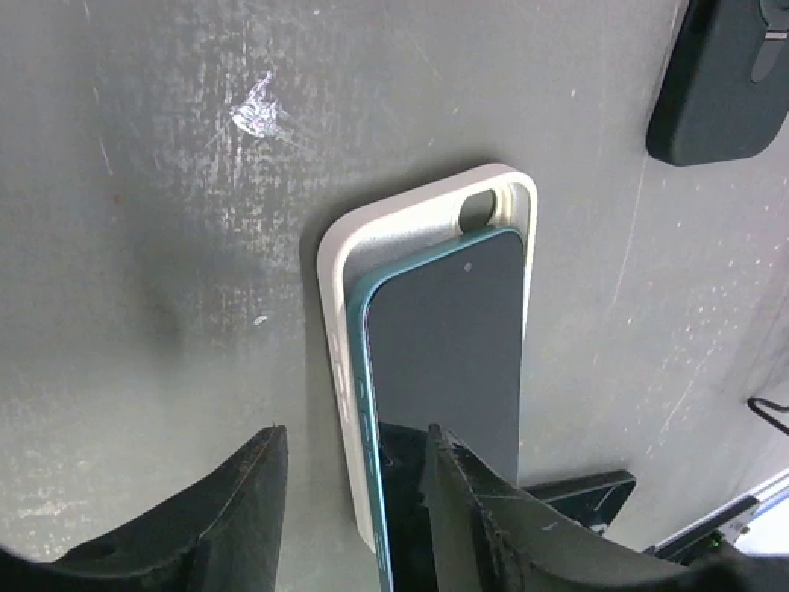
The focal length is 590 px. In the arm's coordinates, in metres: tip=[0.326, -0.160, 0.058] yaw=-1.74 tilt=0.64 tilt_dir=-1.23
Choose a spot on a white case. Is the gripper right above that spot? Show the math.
White case: at (336, 258)
Where the gripper would land: (277, 362)
Gap right in the image: about 0.017 m
Gap up in the image: about 0.033 m
Image right, in the arm's axes = (cos(yaw), sin(yaw)) = (cos(-1.74), sin(-1.74)) = (-0.168, -0.986)
Image up, in the arm's axes = (-sin(yaw), cos(yaw)) = (0.986, -0.168)
Move = gap right * image right + gap up * image up = 0.017 * (-0.168, -0.986) + 0.033 * (0.986, -0.168) = (0.030, -0.022) m
New position = tip + move = (0.326, -0.160) + (0.030, -0.022) = (0.356, -0.182) m
Length of the move = sqrt(0.030^2 + (-0.022)^2) = 0.037 m
Lined up (within 0.02 m)? 0.037 >= 0.02, so no
